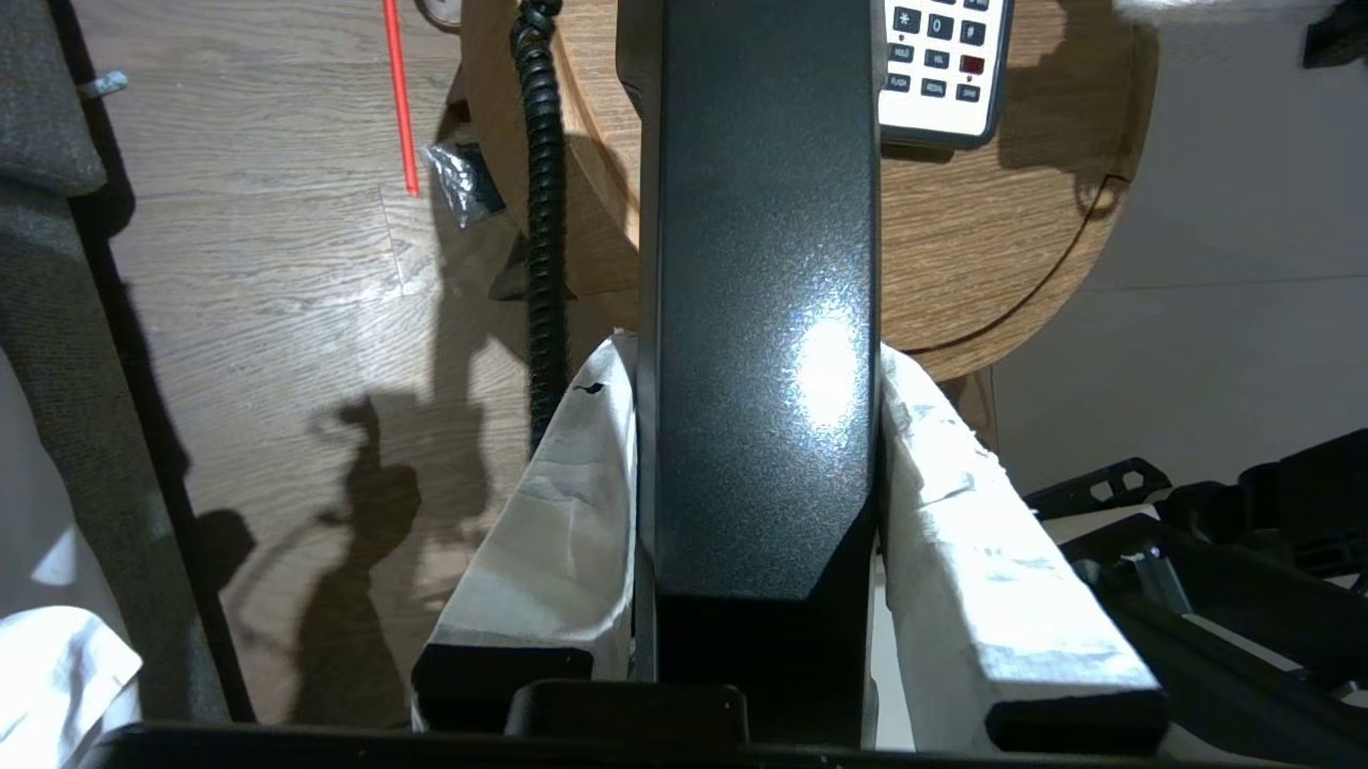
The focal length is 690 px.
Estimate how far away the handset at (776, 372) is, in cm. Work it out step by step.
Actual span ≈ 3.4 cm
Opposite edges: (636, 372), (876, 372)
Apparent span = 876 − 636 = 240 px
Depth = focal length × actual span ÷ apparent span = 690 × 3.4 ÷ 240 = 9.8 cm
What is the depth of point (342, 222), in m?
0.790
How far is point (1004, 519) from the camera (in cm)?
7.7
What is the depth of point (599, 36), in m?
0.316
